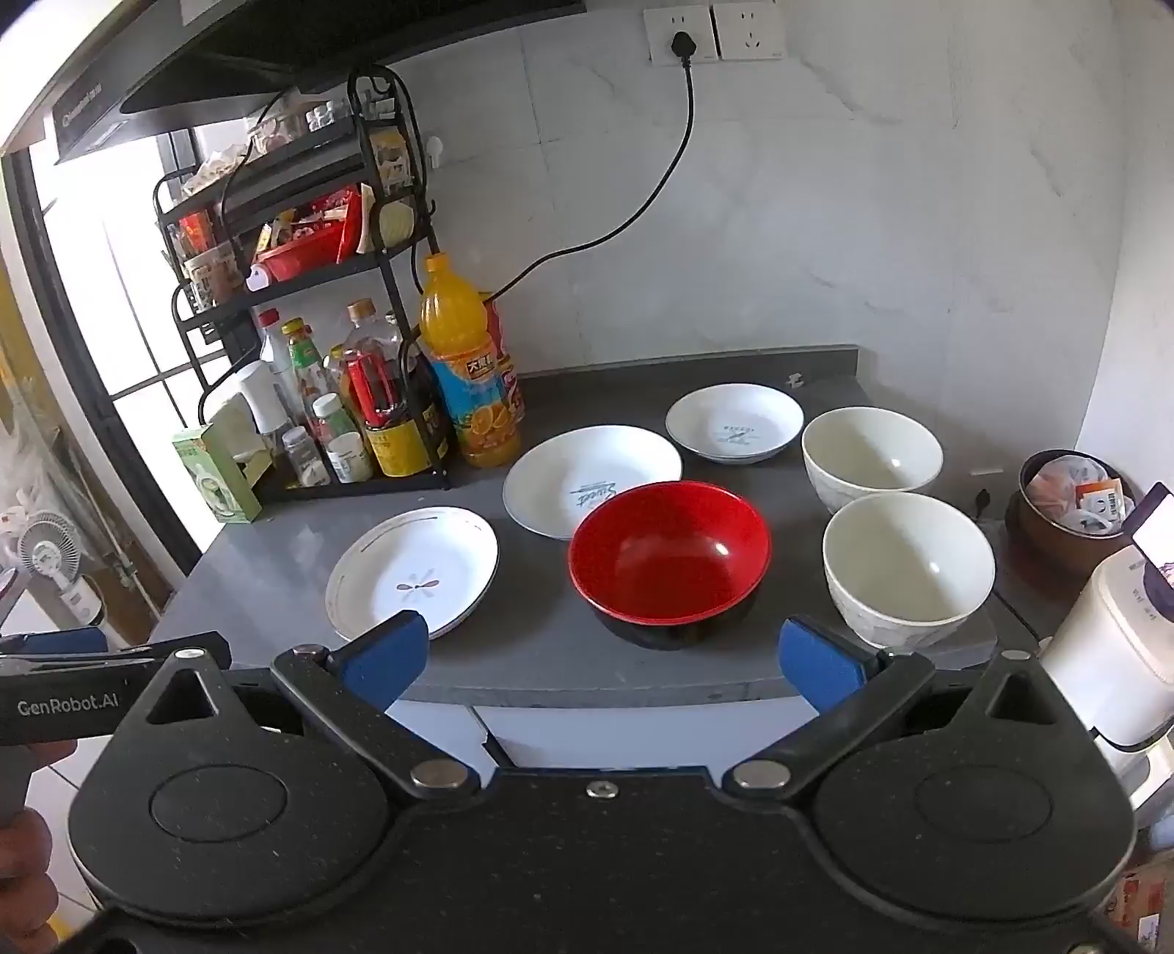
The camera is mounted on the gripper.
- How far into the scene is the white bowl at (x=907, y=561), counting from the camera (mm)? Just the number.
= 456
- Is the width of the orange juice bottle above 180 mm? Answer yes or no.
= No.
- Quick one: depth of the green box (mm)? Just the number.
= 691
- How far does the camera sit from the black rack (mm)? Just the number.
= 624
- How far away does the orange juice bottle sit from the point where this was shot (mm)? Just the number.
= 617
